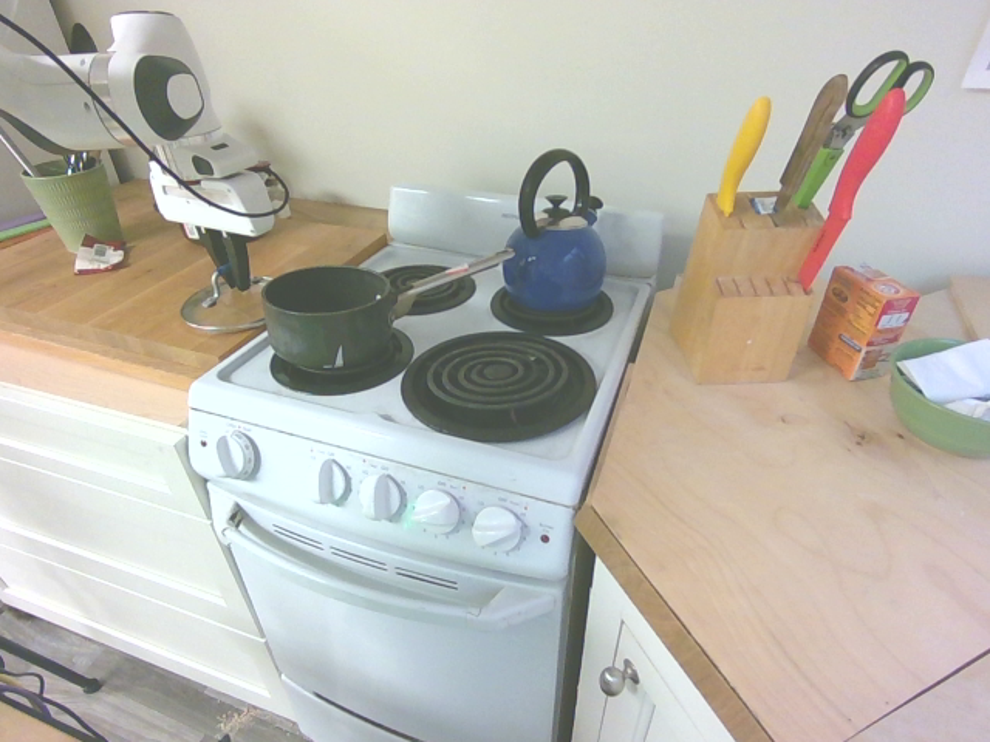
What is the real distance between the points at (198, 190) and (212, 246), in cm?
8.4
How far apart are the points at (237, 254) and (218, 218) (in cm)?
5.8
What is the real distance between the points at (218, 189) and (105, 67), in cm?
17.3
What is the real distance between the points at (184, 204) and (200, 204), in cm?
3.5
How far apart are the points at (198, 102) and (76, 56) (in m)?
0.12
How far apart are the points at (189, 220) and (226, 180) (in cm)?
13.2
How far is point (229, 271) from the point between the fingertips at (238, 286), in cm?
2.5
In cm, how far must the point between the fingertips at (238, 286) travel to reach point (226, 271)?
2.7
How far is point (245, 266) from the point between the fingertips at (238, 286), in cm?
4.3
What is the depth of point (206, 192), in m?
0.78
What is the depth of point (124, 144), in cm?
65.8
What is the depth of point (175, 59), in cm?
65.8
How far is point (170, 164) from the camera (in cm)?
74.0
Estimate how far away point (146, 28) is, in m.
0.65
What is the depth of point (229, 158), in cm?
72.9
